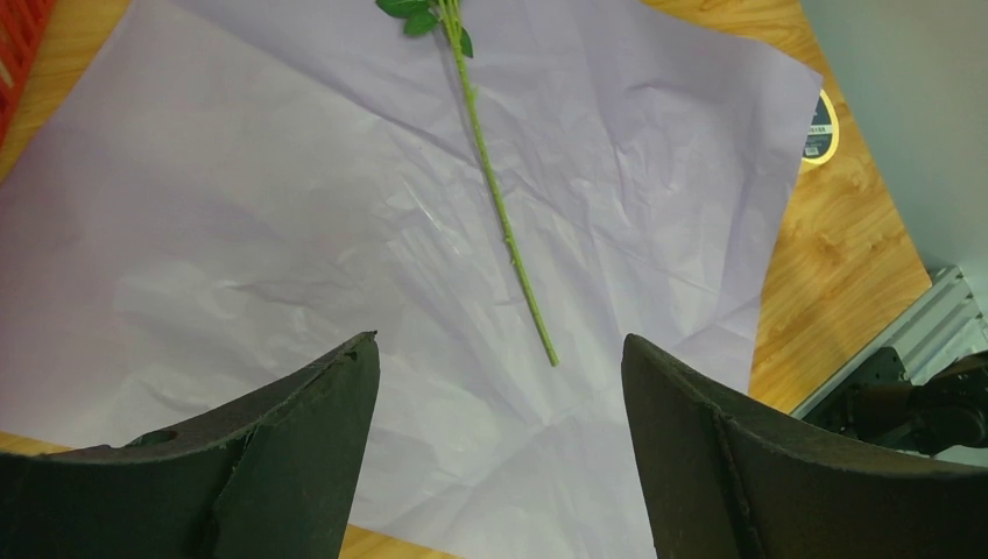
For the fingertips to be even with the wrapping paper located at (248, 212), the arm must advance 0.16 m.
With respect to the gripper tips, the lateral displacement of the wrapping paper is 0.17 m to the left.
